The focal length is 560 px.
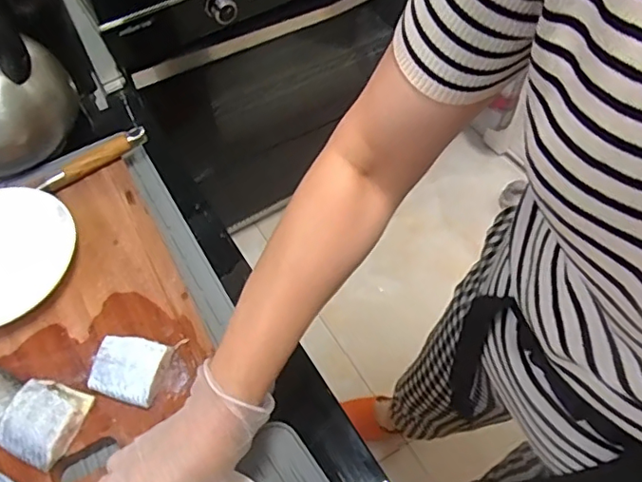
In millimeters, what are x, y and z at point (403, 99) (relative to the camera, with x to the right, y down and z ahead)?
(54, -95, 377)

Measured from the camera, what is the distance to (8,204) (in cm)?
62.7

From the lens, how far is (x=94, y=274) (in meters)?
0.603

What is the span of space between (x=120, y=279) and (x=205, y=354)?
140mm

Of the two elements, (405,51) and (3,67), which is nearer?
(405,51)

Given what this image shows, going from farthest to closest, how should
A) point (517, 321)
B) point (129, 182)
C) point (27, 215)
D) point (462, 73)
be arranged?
point (129, 182), point (27, 215), point (517, 321), point (462, 73)

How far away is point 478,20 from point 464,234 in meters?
1.366

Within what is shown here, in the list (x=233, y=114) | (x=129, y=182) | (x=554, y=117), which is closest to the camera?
(x=554, y=117)

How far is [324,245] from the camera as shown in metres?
0.420

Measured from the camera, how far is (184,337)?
55.4cm

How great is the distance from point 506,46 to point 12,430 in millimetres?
506

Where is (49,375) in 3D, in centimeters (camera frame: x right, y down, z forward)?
(-27.0, 13.3, 53.6)

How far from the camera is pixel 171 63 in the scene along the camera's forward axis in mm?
1019

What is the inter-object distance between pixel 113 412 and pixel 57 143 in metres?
0.390

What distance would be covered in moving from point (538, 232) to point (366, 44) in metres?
0.993

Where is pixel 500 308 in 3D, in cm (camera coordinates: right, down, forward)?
(14.8, 5.6, 46.9)

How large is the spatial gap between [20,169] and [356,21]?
0.838 metres

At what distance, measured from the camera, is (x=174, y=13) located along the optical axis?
3.103ft

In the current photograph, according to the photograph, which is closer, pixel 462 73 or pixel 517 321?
pixel 462 73

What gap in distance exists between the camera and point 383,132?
39.2 cm

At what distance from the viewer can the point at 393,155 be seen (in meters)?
0.401

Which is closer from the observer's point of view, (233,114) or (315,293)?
(315,293)

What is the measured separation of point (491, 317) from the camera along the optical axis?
1.563 ft
